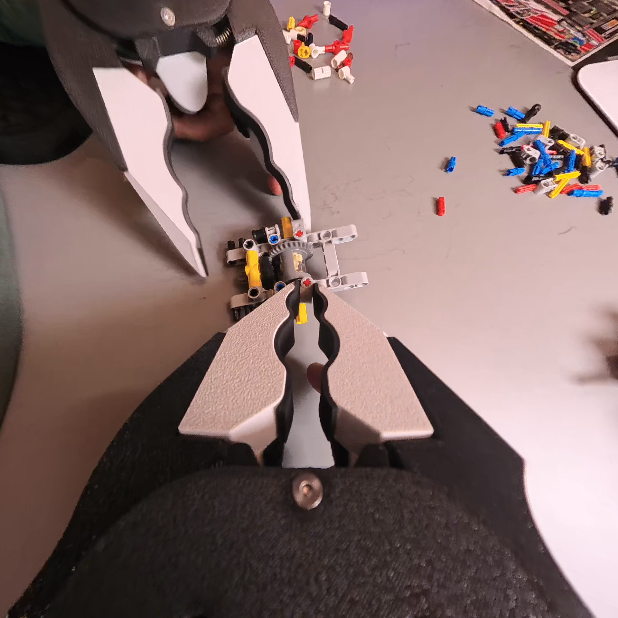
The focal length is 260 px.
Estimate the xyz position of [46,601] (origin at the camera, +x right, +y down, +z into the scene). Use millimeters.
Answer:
(-40, 45, 40)

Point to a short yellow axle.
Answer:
(301, 313)

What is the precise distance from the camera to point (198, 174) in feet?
0.672

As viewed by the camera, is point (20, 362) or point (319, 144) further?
point (319, 144)

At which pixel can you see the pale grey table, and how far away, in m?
(418, 301), 0.178 m

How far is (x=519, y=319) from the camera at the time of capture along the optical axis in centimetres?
17.6

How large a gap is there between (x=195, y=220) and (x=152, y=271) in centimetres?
4.9

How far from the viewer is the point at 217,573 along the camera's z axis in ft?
0.132

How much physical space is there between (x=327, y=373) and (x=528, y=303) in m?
0.179

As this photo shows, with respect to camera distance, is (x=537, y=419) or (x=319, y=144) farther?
(x=319, y=144)

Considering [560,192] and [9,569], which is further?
[560,192]

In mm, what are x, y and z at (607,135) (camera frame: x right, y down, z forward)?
(271, -157, 235)

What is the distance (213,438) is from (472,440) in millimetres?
62

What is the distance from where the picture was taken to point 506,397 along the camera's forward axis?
160mm

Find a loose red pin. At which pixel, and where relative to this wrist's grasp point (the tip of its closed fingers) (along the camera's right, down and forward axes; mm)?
[440, 206], offset (101, -64, 46)

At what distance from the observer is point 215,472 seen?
0.172 ft

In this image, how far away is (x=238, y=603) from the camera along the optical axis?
0.038m

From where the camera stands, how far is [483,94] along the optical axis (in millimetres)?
247

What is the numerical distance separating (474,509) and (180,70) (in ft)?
0.713

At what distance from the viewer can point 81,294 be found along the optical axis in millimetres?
170
